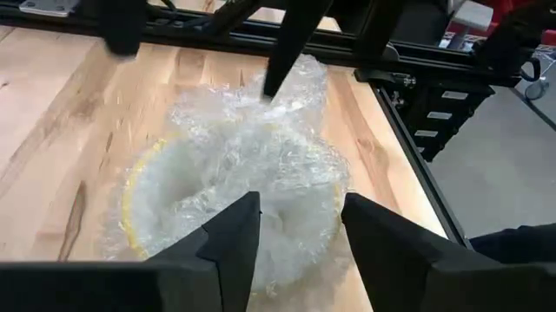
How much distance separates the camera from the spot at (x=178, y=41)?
It's 373 millimeters away.
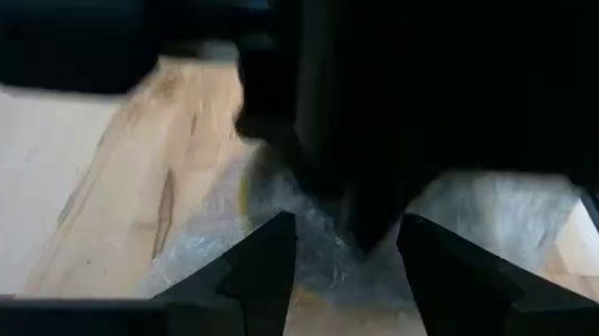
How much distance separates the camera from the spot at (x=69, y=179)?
It's 246 millimeters away.
